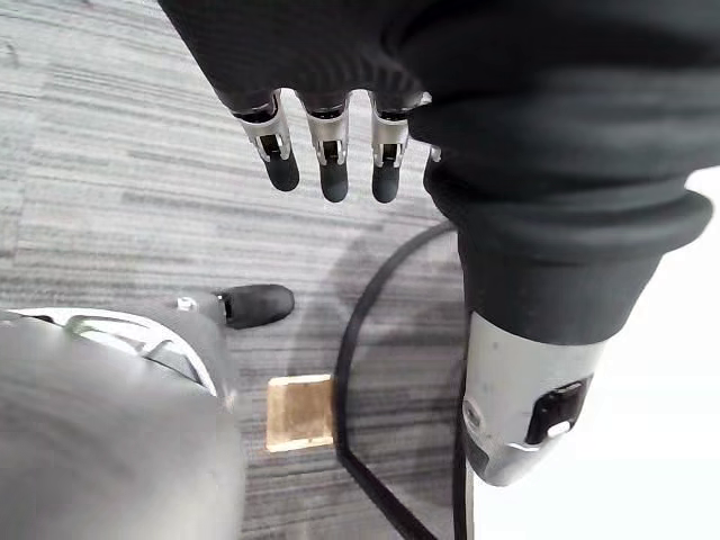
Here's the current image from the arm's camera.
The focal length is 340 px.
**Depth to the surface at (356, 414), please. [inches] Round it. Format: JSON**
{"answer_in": 26}

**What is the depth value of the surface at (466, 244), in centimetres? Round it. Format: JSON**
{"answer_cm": 8}

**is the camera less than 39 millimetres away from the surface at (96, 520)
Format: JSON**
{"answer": false}

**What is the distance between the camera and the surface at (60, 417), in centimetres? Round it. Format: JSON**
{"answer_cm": 12}

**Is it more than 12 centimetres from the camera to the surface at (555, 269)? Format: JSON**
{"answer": false}

